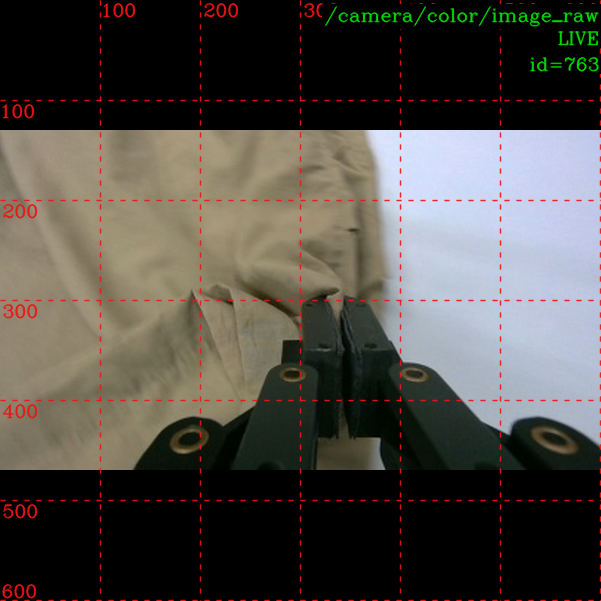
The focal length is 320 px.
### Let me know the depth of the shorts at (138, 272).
6.1in

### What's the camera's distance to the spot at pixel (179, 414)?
4.6in

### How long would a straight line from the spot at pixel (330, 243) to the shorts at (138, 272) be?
3.6in

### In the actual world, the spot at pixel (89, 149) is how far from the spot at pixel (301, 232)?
5.4in

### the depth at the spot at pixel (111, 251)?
6.4in

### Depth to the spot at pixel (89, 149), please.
7.3in

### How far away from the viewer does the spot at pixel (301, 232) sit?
6.1in

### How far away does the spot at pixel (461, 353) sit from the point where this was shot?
5.5in

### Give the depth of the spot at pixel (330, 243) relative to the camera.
5.8in

